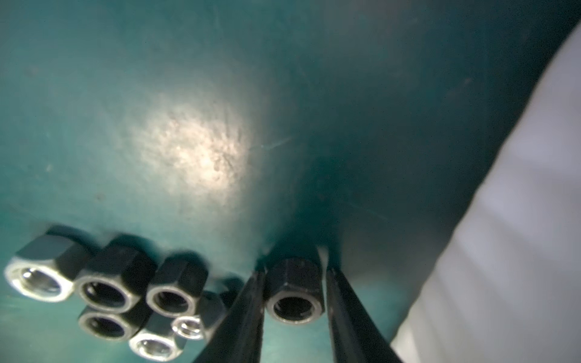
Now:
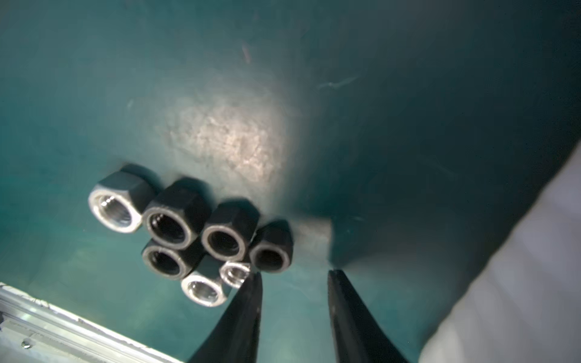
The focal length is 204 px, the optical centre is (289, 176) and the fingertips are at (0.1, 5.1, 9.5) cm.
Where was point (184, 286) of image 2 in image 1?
[133, 345]
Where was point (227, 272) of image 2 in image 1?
[180, 324]
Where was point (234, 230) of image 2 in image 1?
[180, 289]
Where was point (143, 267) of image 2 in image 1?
[81, 332]
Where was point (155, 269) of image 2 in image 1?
[95, 334]
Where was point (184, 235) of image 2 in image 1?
[124, 299]
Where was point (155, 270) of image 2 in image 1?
[96, 335]
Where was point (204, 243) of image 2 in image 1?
[150, 304]
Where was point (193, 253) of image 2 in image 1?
[138, 313]
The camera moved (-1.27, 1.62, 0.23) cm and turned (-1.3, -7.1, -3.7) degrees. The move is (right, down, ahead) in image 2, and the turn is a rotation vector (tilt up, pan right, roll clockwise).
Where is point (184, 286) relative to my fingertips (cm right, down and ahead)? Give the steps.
Same point in image 1: (133, 345)
Lens distortion: small, but non-square pixels can throw off triangulation
Depth ≈ 10.5 cm
Right of the camera ≈ -5.4 cm
Down from the camera ≈ 5.3 cm
Offset = (right, down, depth) − fingertips = (-5.4, 5.3, 10.5) − (0.1, 5.1, 9.5) = (-5.5, 0.2, 1.0) cm
Would the fingertips close on that exact spot? no
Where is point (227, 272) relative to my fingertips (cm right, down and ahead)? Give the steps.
Same point in image 1: (180, 324)
Lens distortion: small, but non-square pixels can throw off triangulation
Depth ≈ 10.0 cm
Right of the camera ≈ -3.0 cm
Down from the camera ≈ 4.4 cm
Offset = (right, down, depth) − fingertips = (-3.0, 4.4, 10.0) − (0.1, 5.1, 9.5) = (-3.1, -0.7, 0.5) cm
Would the fingertips close on that exact spot? maybe
